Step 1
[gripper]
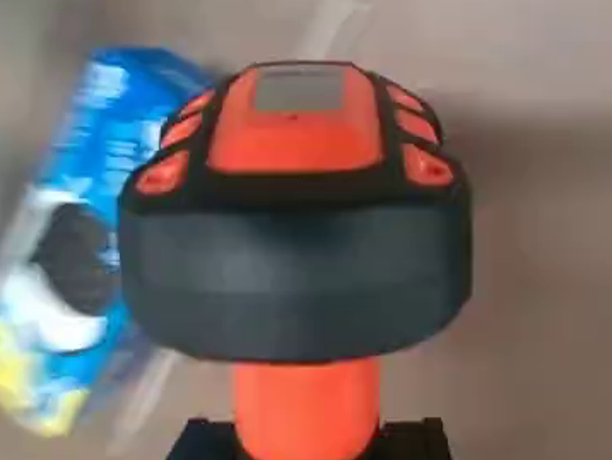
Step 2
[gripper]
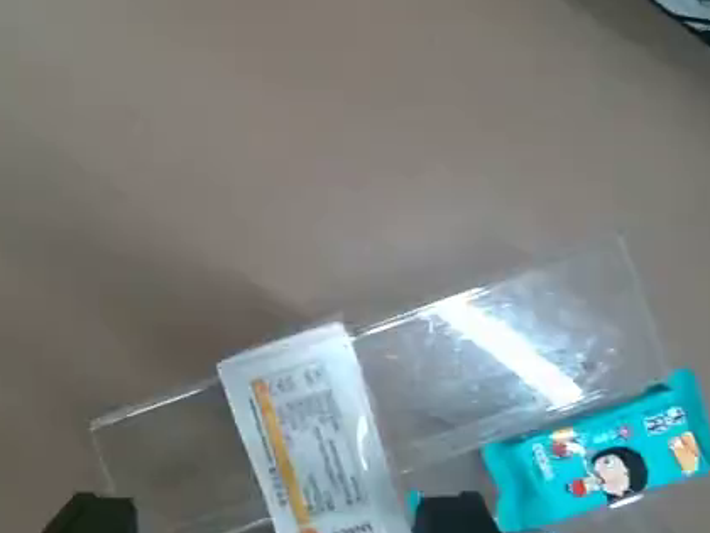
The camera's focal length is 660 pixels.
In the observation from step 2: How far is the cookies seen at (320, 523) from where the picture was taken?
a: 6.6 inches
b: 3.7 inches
a
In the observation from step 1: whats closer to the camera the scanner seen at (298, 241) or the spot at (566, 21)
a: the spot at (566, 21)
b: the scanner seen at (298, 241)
b
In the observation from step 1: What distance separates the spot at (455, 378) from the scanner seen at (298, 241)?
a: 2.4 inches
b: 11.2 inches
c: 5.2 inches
b
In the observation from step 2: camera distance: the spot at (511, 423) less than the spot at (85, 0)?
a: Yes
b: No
a
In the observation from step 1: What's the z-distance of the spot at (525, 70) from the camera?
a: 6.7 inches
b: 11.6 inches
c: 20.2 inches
b
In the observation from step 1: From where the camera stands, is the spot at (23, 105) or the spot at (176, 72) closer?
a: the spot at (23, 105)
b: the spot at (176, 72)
b
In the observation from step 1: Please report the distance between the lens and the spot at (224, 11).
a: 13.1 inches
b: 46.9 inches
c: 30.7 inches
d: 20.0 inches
a
